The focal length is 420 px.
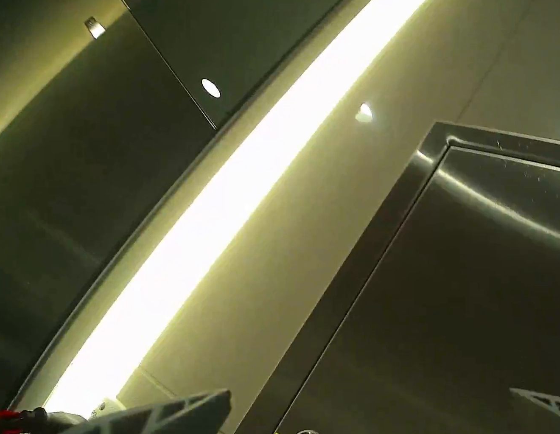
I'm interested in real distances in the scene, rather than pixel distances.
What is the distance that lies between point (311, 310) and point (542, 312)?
157mm

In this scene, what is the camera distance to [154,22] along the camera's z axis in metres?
0.819

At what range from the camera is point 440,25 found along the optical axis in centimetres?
45.3

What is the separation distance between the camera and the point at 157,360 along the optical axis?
0.336m

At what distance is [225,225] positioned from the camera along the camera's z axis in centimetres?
39.7

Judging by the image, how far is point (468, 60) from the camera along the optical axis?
393 mm

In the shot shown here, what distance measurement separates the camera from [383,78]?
435 mm

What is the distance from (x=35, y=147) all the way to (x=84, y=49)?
0.288 m

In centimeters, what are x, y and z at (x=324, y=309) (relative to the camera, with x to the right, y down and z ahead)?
(2.9, 6.3, 28.6)

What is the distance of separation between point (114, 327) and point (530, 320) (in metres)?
0.323

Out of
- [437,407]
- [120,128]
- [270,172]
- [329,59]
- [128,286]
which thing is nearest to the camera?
[437,407]

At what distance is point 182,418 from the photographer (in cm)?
9.1

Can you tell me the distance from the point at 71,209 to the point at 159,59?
31.7 cm

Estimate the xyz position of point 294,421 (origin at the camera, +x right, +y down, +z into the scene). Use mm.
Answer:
(5, 126, 244)

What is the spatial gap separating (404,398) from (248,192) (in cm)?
25.0

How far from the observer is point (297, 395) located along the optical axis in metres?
0.254

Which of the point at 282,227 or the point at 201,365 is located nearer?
the point at 201,365

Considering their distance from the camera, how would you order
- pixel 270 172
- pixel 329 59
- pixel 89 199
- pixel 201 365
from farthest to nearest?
pixel 89 199
pixel 329 59
pixel 270 172
pixel 201 365

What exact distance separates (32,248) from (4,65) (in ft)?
1.831

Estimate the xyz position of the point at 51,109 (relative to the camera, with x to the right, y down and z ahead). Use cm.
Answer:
(-42.5, -20.2, 81.3)

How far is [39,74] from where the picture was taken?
983 millimetres

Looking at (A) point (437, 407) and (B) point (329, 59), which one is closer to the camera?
(A) point (437, 407)

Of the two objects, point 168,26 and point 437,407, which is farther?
point 168,26
